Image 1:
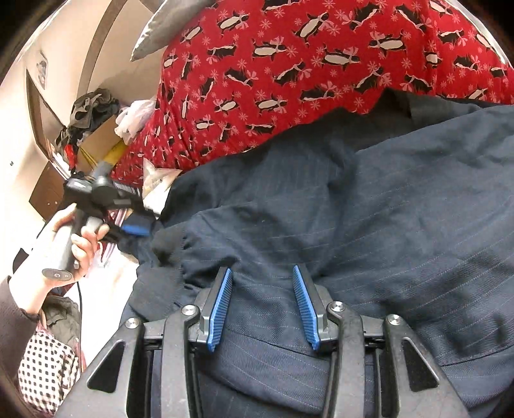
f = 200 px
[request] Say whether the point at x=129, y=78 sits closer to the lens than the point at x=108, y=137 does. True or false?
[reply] True.
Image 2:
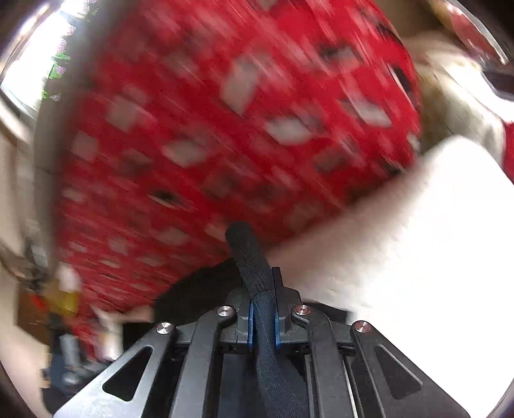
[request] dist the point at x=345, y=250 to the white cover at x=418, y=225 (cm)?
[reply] ~9.0 cm.
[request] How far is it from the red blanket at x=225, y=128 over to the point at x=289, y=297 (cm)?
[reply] ~13.8 cm.
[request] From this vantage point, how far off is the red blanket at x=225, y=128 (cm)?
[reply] ~15.3 cm.
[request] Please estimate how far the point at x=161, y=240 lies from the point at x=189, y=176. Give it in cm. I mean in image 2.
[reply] ~11.5 cm.
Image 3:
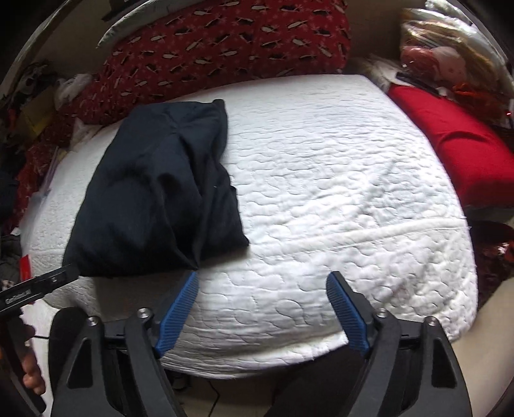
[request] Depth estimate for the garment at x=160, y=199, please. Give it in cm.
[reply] ~13.5 cm.
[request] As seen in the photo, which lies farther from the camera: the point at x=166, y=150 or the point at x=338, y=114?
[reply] The point at x=338, y=114.
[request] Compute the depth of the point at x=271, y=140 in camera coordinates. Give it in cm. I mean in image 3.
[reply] ~25.7 cm.
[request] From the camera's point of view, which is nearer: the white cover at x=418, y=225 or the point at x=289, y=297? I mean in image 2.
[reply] The point at x=289, y=297.
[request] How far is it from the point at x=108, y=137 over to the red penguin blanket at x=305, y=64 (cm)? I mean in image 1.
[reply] ~82.6 cm.
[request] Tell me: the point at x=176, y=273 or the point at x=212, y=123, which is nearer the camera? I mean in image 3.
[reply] The point at x=176, y=273.
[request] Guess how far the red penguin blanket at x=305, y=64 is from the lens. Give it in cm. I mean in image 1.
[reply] ~22.0 cm.
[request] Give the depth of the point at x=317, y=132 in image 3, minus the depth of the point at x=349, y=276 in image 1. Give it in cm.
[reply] 15.5 cm.
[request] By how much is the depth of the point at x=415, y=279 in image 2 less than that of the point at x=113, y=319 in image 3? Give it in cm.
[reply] 4.5 cm.
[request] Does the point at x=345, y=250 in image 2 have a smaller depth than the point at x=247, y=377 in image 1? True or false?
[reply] False.
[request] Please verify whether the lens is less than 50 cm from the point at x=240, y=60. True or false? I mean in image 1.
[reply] True.
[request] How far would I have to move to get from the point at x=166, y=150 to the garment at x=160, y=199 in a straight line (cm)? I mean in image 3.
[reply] ~6.2 cm.
